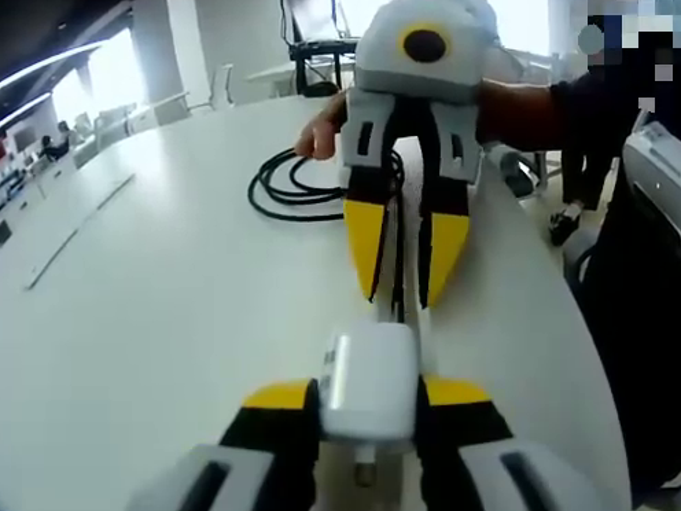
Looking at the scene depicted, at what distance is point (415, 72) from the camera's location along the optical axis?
0.459 ft

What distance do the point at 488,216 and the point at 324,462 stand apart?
208mm

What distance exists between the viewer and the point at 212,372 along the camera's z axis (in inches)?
5.51

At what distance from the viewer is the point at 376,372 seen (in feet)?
0.31

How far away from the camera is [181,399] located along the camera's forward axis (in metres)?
0.13

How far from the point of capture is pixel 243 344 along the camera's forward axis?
0.15m

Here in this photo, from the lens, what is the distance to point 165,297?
188 millimetres

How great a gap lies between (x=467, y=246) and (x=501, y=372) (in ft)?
0.32

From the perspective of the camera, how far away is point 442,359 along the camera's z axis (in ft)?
0.43

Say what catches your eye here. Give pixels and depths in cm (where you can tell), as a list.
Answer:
- white charger adapter (368,368): 9.6 cm
- white table (161,316): 17.4 cm
- thin strip (70,234)
- thin black Type-C cable (397,260)

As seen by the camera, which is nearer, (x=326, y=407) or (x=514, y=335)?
(x=326, y=407)

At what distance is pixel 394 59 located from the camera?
13.6 centimetres

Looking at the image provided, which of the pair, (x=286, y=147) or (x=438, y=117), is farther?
(x=286, y=147)

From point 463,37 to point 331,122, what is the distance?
0.11 metres

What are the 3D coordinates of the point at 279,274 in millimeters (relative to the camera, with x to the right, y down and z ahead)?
(-41, 13, 194)

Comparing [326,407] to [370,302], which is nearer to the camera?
[326,407]

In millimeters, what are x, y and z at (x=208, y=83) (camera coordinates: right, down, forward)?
(-2138, -2665, 3630)

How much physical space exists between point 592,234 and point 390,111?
1.886 ft
